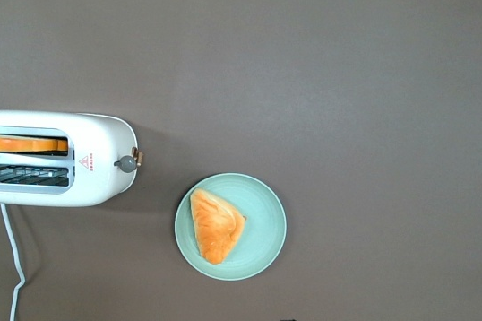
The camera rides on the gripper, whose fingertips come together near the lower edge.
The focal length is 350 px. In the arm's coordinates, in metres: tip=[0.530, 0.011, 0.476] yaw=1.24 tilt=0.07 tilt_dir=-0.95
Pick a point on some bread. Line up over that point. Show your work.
Bread: at (9, 143)
Where the gripper would land: (209, 180)
Offset right in the picture ≈ -0.232 m
Offset up in the picture ≈ 0.075 m
Picture right, in the arm's axes = (cos(yaw), sin(yaw)) = (cos(1.24), sin(1.24)) = (0.325, 0.946)
Picture up, in the arm's axes = (-sin(yaw), cos(yaw)) = (-0.946, 0.325)
Move = offset right × picture right + offset up × picture up = -0.232 × (0.325, 0.946) + 0.075 × (-0.946, 0.325) = (-0.146, -0.195) m
New position = tip + move = (0.530, 0.011) + (-0.146, -0.195) = (0.384, -0.184) m
Length of the move = √((-0.146)² + (-0.195)²) = 0.244 m
Already lined up (within 0.02 m)? 0.244 ≥ 0.02, so no
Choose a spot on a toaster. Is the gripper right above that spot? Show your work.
Toaster: at (105, 176)
Where the gripper would land: (209, 180)
Offset right in the picture ≈ -0.139 m
Offset up in the picture ≈ 0.026 m
Picture right, in the arm's axes = (cos(yaw), sin(yaw)) = (cos(1.24), sin(1.24)) = (0.325, 0.946)
Picture up, in the arm's axes = (-sin(yaw), cos(yaw)) = (-0.946, 0.325)
Move = offset right × picture right + offset up × picture up = -0.139 × (0.325, 0.946) + 0.026 × (-0.946, 0.325) = (-0.070, -0.123) m
New position = tip + move = (0.530, 0.011) + (-0.070, -0.123) = (0.460, -0.112) m
Length of the move = √((-0.070)² + (-0.123)²) = 0.142 m
Lined up (within 0.02 m)? 0.142 ≥ 0.02, so no
